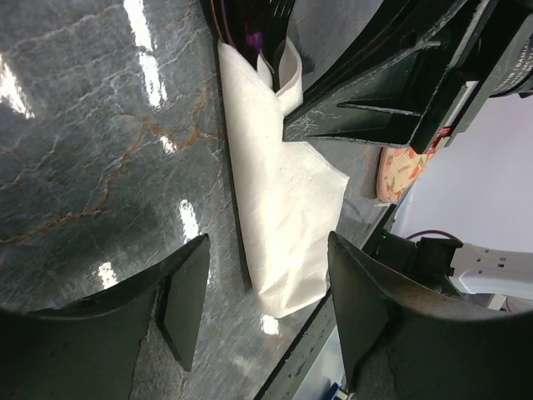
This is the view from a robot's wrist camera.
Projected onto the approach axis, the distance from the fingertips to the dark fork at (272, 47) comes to 0.08 m.
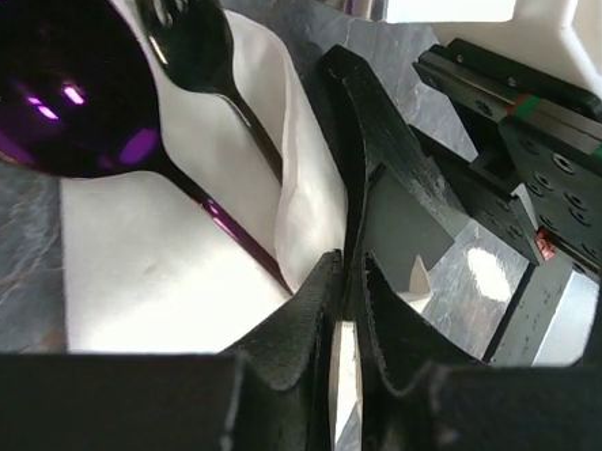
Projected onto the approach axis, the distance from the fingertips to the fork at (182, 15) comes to 0.04 m.
